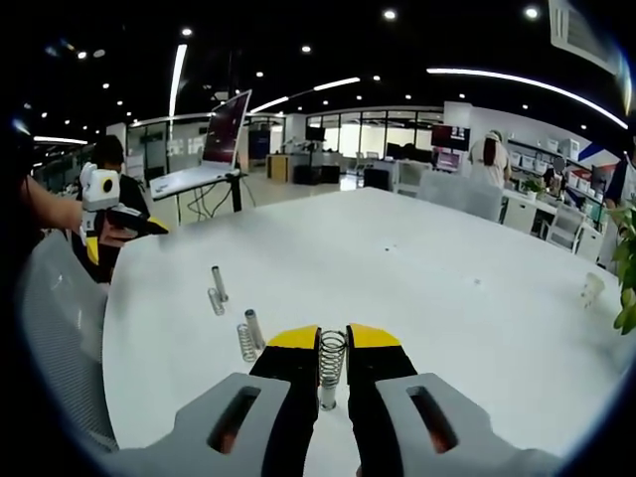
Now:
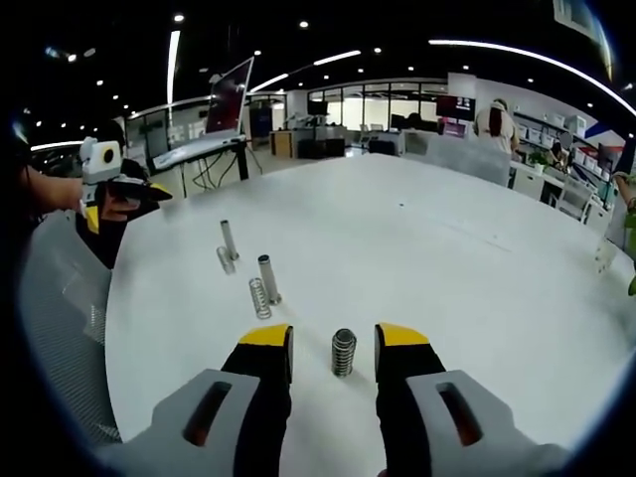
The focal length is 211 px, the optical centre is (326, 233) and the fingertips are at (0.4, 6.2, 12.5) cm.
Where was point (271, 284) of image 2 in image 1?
[257, 333]
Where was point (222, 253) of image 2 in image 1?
[212, 294]
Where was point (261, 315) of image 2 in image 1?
[247, 357]
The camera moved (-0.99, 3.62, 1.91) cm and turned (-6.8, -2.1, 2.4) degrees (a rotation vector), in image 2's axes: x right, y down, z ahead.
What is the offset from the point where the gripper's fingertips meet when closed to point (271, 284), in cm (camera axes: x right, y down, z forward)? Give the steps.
In image 1: (257, 333)
Lens distortion: too large to triangulate
Depth ≈ 20.5 cm
Right of the camera ≈ -5.5 cm
Down from the camera ≈ 5.2 cm
Offset = (right, down, depth) - fingertips = (-5.5, 5.2, 20.5) - (0.4, 6.2, 12.5) = (-5.9, -1.0, 8.0) cm
Would the fingertips close on that exact spot? no
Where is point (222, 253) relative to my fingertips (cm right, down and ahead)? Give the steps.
In image 1: (212, 294)
Lens distortion: too large to triangulate
Depth ≈ 28.2 cm
Right of the camera ≈ -15.3 cm
Down from the camera ≈ 3.0 cm
Offset = (right, down, depth) - fingertips = (-15.3, 3.0, 28.2) - (0.4, 6.2, 12.5) = (-15.7, -3.2, 15.7) cm
Would the fingertips close on that exact spot? no
